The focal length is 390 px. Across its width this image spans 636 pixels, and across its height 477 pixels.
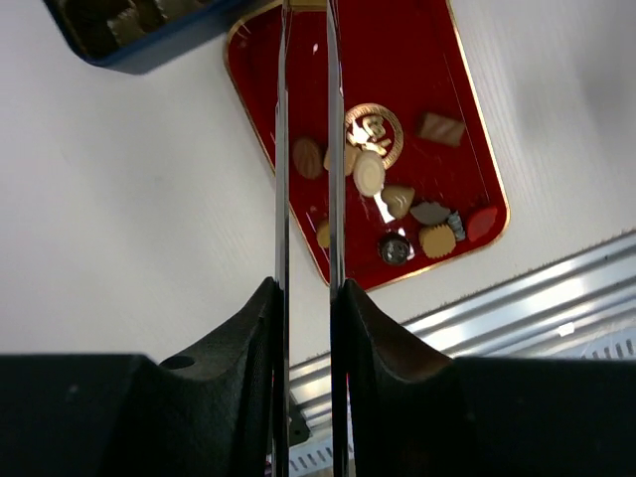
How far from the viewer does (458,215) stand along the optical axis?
0.334 meters

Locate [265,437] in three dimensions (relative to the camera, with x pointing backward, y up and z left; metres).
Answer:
(-0.096, -0.049, 0.013)

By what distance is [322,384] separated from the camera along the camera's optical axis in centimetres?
39.9

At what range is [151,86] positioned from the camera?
0.318m

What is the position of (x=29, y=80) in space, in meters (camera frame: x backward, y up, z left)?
(-0.320, 0.133, 0.240)

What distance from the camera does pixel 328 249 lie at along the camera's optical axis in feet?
1.134

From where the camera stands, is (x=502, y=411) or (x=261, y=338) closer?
(x=502, y=411)

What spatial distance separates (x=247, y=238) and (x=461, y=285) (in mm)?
201

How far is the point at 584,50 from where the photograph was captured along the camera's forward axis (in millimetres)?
298

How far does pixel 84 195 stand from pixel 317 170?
21.2cm

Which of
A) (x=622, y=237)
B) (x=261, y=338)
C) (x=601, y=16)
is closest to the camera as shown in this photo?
(x=261, y=338)

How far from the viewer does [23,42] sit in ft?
1.021

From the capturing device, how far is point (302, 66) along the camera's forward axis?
12.10 inches

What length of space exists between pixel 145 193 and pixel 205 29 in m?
0.148

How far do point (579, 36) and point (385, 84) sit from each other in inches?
5.95

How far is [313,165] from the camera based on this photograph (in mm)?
316

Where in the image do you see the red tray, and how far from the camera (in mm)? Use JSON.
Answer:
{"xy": [397, 61], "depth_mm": 304}

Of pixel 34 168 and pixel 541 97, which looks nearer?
pixel 541 97
